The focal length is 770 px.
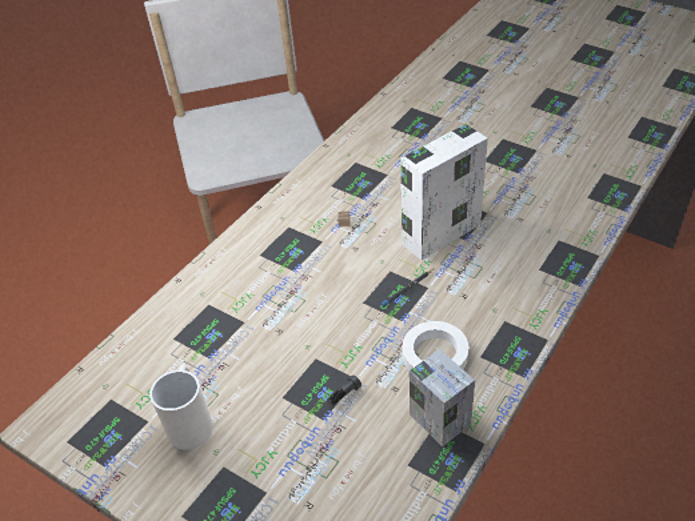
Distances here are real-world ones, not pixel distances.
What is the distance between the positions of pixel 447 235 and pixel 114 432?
69.5cm

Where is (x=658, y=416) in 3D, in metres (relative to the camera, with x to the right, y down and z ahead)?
(0.909, 0.457, 2.177)

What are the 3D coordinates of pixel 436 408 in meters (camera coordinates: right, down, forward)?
(0.134, 0.222, 1.139)

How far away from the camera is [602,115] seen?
178.1cm

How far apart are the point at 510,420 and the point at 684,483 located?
3.589 ft

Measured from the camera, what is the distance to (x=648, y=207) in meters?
2.594

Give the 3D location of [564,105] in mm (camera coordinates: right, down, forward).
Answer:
(522, -372, 1816)

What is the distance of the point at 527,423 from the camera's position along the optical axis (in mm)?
2195

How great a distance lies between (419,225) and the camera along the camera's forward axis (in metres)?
1.425

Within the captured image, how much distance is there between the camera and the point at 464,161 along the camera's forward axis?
1388 mm

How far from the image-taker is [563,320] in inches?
53.40

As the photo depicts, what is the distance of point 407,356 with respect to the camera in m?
1.295

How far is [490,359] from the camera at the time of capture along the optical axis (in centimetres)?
130.8

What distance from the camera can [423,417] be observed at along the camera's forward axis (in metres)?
1.199

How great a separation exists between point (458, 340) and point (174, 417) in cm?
48.2

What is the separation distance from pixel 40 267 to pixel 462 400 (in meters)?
2.066

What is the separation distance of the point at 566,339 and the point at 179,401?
150.2 centimetres
